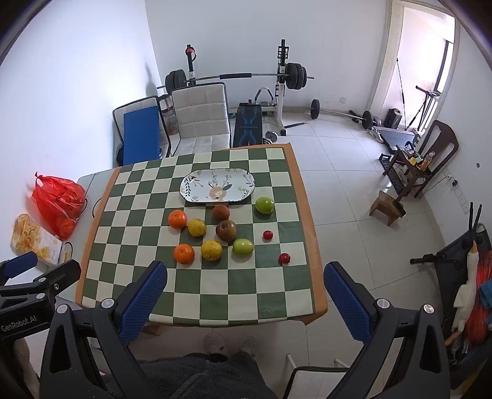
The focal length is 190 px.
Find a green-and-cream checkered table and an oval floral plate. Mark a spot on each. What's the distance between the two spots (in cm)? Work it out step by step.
Green-and-cream checkered table: at (234, 292), depth ≈ 48.4 cm
Oval floral plate: at (217, 186), depth ≈ 68.3 cm
Difference across the image ≈ 31.8 cm
Depth difference = 68.3 − 48.4 = 19.9 cm
Distance = √(difference across the image² + depth difference²) = √(31.8² + 19.9²) = 37.5 cm
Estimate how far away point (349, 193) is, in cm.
153.9
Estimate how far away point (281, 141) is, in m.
1.946
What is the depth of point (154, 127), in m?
1.124
